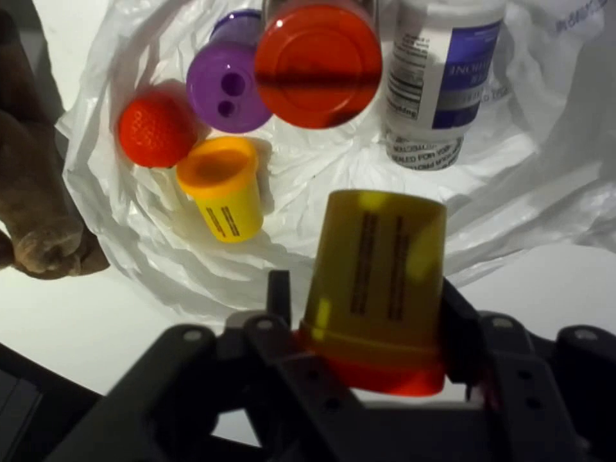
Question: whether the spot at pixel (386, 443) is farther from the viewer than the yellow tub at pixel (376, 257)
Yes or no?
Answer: No

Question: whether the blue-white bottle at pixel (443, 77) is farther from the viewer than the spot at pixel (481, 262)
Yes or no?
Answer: No

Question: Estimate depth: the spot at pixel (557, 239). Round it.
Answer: 0.25m

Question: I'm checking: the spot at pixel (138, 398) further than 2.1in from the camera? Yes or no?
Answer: Yes

